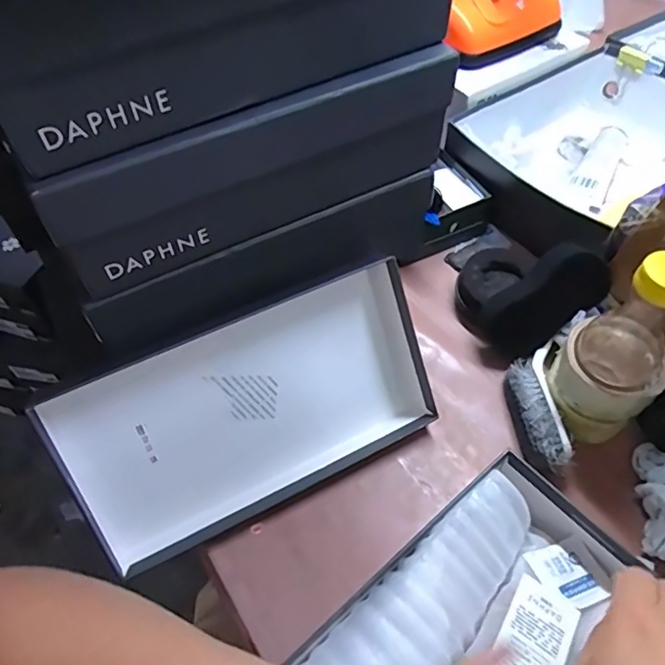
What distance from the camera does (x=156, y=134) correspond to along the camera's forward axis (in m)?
0.325

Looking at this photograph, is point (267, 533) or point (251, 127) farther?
point (267, 533)

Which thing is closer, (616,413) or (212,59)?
(212,59)

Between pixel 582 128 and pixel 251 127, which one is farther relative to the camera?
pixel 582 128

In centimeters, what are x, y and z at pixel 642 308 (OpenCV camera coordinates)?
(23.7, -1.9, 41.7)

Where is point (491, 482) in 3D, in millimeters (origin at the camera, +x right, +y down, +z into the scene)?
(119, 112, 407)

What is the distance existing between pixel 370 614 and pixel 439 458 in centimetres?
18.4

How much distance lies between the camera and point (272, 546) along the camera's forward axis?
18.01 inches

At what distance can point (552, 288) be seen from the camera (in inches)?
20.44

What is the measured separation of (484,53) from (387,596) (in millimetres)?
654

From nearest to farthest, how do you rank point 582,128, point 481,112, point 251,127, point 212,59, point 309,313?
point 212,59 < point 251,127 < point 309,313 < point 481,112 < point 582,128

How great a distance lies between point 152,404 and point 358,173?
24.7 cm

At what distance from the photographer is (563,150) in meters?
0.762

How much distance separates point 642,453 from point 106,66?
50.9 cm

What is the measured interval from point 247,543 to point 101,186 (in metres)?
0.305

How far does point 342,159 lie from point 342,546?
1.023 ft

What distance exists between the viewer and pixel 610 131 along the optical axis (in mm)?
745

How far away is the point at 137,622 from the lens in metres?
0.305

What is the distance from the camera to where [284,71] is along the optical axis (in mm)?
344

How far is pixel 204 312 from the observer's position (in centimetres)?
44.5

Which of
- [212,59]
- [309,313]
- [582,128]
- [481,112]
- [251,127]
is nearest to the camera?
[212,59]

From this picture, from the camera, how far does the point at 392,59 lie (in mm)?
376

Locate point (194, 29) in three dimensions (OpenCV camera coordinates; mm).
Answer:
(-74, -163, 294)
